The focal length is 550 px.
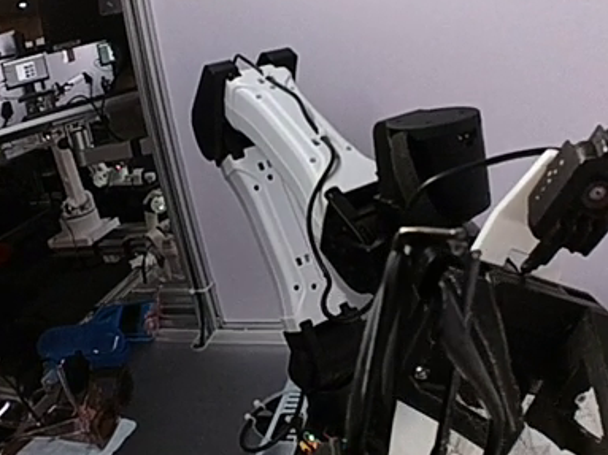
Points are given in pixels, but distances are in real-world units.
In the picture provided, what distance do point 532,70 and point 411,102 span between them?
0.161 meters

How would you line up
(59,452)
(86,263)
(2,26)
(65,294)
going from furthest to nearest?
(2,26)
(65,294)
(86,263)
(59,452)

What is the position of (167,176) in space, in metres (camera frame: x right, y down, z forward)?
(-0.202, -0.073, 0.793)

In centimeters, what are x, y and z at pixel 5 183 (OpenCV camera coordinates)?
(-201.9, -26.8, 332.8)

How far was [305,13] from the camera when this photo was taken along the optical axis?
66.7 cm

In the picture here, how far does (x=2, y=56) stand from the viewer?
3545mm

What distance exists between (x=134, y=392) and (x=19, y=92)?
3609 mm

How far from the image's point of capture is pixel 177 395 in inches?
28.45

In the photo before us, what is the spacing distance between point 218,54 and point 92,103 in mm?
308

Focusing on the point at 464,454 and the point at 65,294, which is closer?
the point at 464,454

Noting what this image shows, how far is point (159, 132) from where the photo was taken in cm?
76.9

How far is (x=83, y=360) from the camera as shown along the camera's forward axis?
756 mm

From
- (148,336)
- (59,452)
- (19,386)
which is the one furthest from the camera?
(148,336)

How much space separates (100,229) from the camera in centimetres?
137.9

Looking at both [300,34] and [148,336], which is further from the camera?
[148,336]

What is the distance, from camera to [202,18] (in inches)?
27.64

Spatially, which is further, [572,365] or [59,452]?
[59,452]

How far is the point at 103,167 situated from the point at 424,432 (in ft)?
3.382

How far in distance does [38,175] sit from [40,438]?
10.801ft

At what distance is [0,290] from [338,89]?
2.651 m

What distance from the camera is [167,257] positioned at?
3.419 feet

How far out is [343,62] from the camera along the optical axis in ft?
2.231

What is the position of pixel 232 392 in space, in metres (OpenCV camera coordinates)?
(-0.098, 0.223, 0.716)
